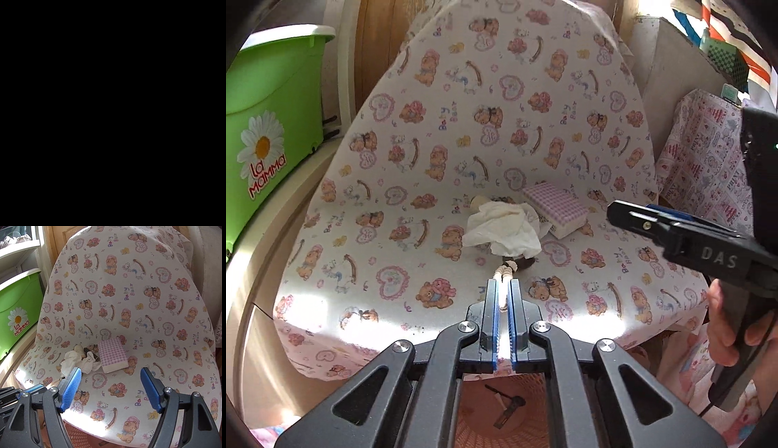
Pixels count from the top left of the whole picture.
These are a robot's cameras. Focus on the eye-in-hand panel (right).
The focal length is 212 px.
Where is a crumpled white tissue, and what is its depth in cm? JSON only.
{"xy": [504, 229], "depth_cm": 18.5}
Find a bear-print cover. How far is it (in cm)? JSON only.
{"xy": [440, 145], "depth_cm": 25.5}
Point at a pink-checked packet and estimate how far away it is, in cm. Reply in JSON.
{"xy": [554, 207], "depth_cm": 23.5}
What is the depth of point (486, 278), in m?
0.188
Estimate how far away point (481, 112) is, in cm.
24.0
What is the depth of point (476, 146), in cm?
26.4
